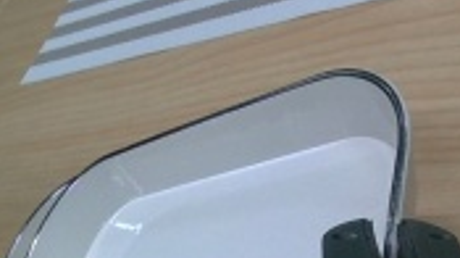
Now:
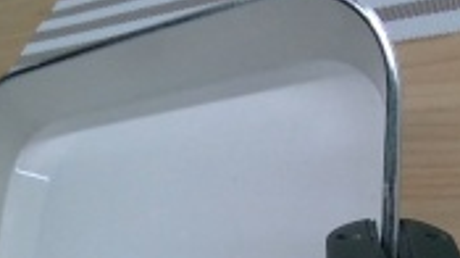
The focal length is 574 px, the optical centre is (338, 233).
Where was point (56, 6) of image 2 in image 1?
out of view
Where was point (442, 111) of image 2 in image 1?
out of view
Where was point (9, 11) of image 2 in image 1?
out of view
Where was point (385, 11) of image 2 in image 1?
out of view
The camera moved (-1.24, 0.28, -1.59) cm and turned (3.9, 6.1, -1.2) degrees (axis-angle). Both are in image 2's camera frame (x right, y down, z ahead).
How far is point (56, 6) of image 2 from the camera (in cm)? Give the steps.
Match in image 1: out of view, so can't triangulate
Estimated depth ~ 39.9 cm
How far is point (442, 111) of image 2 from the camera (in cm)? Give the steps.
Match in image 1: out of view, so can't triangulate
Estimated depth ~ 21.2 cm
